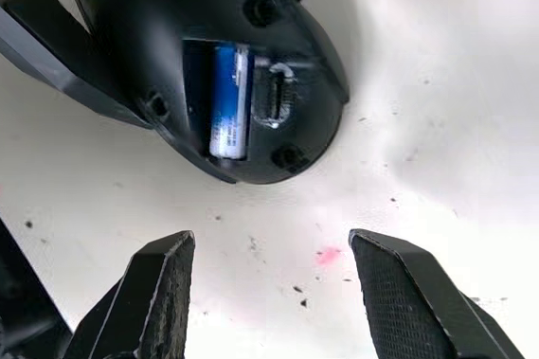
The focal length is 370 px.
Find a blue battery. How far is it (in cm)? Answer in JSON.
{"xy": [228, 99], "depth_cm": 11.0}
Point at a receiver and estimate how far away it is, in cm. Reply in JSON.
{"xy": [274, 93], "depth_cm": 10.8}
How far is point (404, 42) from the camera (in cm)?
11.6
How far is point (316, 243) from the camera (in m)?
0.142
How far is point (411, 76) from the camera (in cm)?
11.8
